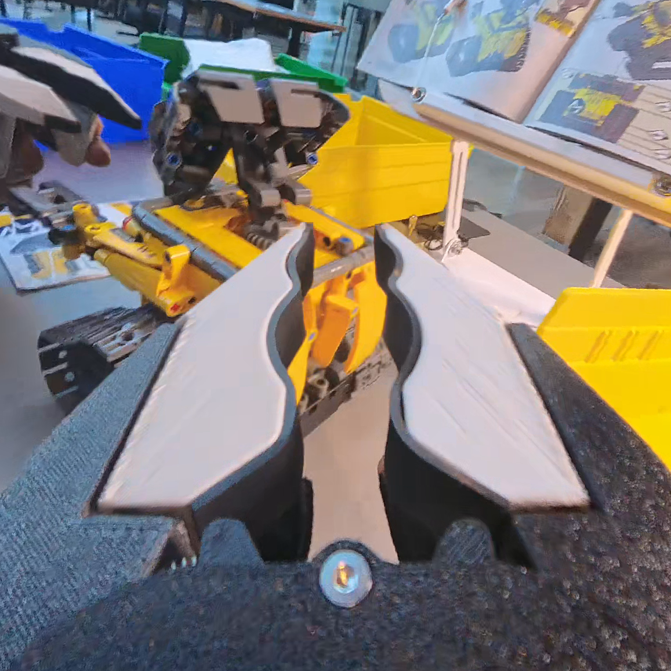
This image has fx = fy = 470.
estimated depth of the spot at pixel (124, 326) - 198 mm
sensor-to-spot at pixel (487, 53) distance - 315 mm
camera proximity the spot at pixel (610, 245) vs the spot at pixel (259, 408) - The spot at pixel (259, 408)
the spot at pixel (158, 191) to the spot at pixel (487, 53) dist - 355 mm
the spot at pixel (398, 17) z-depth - 380 mm
